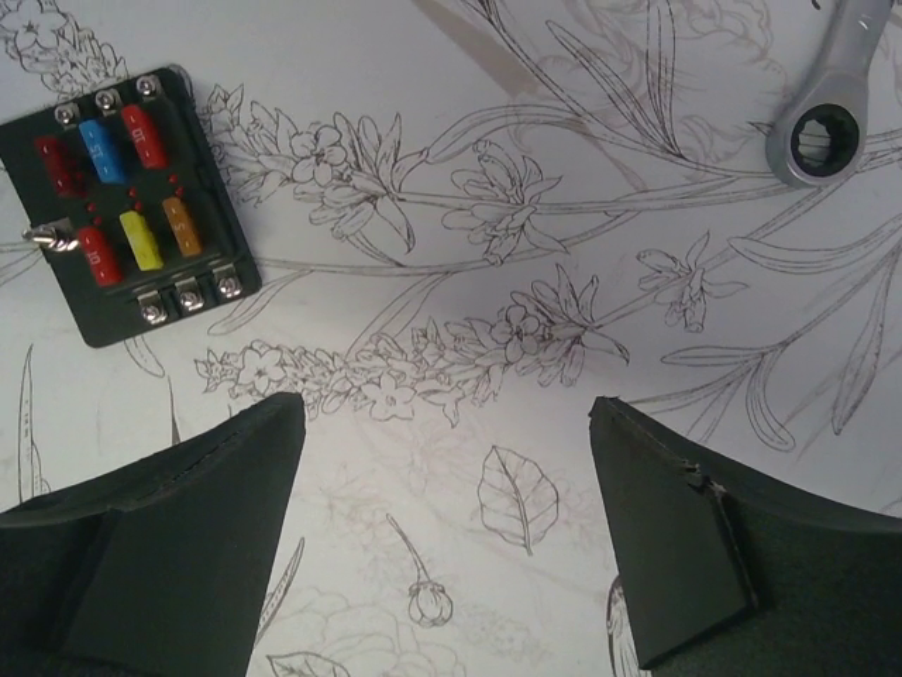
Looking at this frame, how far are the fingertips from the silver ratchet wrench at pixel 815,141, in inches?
about 7.2 inches
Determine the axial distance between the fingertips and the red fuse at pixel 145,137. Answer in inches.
about 3.2 inches
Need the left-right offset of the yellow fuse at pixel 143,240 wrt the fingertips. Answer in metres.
0.097 metres left
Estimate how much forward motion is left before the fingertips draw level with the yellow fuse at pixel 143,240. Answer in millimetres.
about 60 millimetres
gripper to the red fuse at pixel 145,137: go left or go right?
left
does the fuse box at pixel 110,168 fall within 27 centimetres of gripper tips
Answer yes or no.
yes
